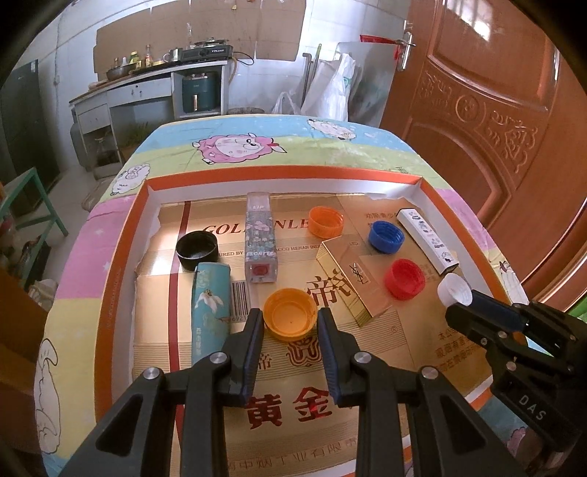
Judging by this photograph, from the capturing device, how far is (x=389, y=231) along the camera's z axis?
181 millimetres

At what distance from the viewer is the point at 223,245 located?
16.2 centimetres

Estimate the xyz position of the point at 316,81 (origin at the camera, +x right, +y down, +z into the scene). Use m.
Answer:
(0.159, -1.104, 1.099)

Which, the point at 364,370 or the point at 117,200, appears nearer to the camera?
the point at 364,370

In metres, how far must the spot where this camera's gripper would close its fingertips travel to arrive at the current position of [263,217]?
0.070

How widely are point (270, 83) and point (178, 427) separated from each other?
1998 millimetres

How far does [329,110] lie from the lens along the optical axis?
3.506ft

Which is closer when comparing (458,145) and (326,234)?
(326,234)

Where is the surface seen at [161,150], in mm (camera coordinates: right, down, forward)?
(-197, -161, 272)

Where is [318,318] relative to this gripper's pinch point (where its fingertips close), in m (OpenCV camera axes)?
(0.014, -0.002, -0.015)

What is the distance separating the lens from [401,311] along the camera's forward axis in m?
0.145

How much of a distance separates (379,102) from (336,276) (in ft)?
4.630

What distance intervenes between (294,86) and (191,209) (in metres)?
1.871

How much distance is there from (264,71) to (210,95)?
21.55 inches

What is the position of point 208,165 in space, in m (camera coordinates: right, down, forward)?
(-0.102, -0.111, 0.247)

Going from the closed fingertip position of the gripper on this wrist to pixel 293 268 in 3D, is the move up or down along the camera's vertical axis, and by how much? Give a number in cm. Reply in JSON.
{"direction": "up", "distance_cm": 2.6}

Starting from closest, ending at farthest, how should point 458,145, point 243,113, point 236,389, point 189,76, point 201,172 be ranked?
point 236,389
point 201,172
point 458,145
point 189,76
point 243,113

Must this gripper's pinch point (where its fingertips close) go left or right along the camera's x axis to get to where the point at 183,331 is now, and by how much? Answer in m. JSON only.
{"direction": "left", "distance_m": 0.063}

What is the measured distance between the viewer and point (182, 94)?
3.543 feet

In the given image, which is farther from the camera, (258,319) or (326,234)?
(326,234)

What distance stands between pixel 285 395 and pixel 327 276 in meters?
0.084

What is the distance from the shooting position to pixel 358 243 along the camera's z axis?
181mm

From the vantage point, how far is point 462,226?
0.181 m

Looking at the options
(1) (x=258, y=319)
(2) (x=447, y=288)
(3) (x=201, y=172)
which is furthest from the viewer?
(3) (x=201, y=172)

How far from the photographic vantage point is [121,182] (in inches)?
8.39

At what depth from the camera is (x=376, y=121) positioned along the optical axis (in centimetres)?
113.1

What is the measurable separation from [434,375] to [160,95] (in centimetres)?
165.3
